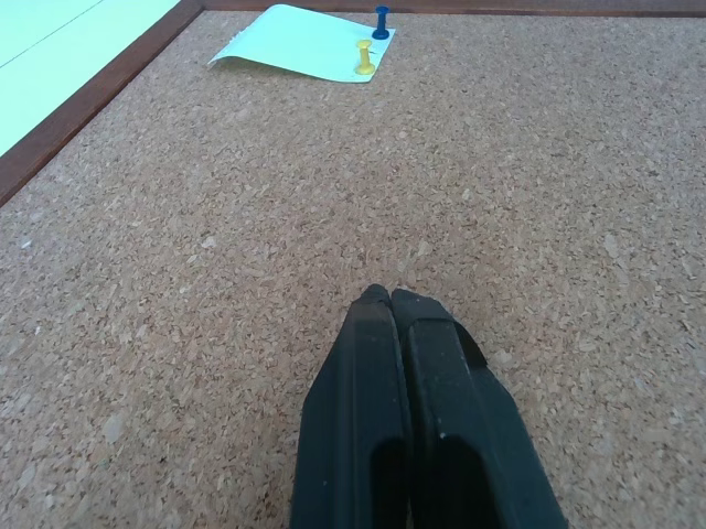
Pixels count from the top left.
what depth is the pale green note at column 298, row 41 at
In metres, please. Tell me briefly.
Roughly 0.200 m.
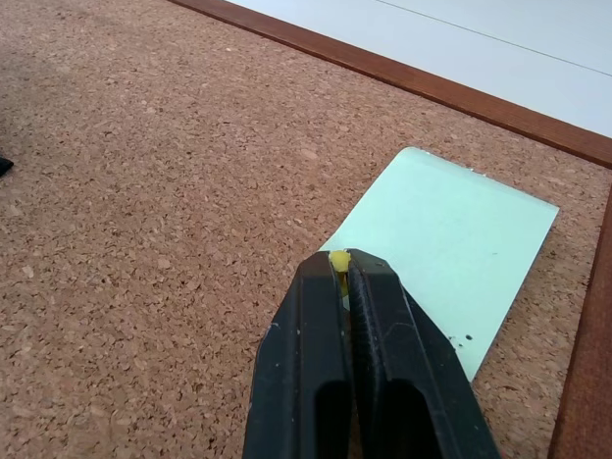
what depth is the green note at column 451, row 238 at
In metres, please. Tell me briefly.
Roughly 0.114 m.
